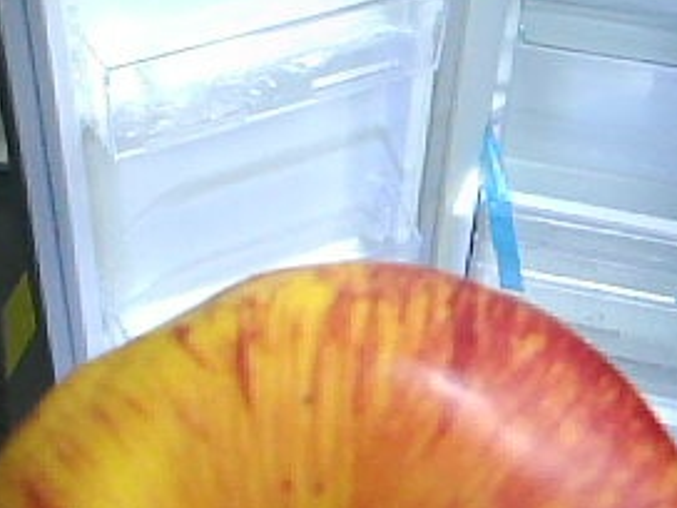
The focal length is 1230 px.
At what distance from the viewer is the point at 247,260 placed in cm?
109.8

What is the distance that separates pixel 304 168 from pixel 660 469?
3.162 ft

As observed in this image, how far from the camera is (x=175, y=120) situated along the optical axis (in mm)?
879

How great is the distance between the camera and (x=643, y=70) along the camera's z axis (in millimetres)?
1541

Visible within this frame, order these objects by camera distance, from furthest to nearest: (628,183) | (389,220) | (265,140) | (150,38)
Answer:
(628,183) → (389,220) → (265,140) → (150,38)

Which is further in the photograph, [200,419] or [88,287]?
[88,287]

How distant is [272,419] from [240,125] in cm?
89.6

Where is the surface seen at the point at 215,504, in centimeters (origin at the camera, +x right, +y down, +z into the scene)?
(-0.9, 1.7, 9.0)

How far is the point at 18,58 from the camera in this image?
2.787 feet

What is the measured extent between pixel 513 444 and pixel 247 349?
0.02 metres

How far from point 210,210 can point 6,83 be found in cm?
22.7

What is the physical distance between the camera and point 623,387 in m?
0.10

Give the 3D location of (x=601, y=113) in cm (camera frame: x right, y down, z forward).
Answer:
(33.5, -17.8, 155.5)

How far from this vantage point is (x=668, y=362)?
1.46 metres

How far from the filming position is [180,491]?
91mm

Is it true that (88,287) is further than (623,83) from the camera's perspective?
No

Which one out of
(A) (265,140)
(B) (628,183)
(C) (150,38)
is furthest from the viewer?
(B) (628,183)

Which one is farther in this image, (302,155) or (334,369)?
(302,155)

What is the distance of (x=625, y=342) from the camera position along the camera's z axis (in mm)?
1438

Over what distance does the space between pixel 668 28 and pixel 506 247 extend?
444 mm

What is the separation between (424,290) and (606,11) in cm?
156.7

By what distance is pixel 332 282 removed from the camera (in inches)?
4.00

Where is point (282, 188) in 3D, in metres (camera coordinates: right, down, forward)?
(-0.048, -0.056, 1.060)
